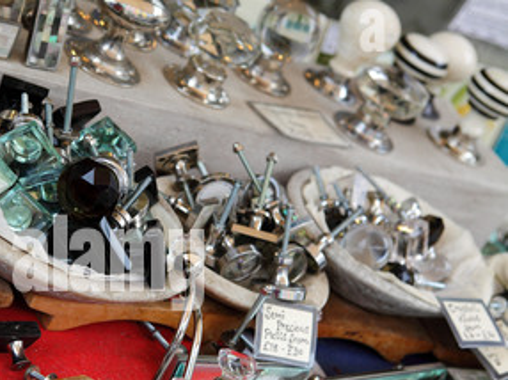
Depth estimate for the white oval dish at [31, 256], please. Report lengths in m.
0.968
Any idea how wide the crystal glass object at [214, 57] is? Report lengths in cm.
6.3
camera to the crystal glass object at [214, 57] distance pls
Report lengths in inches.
49.0
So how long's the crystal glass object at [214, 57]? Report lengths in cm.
9.2
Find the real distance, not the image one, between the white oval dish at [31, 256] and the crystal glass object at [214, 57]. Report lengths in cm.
37.9
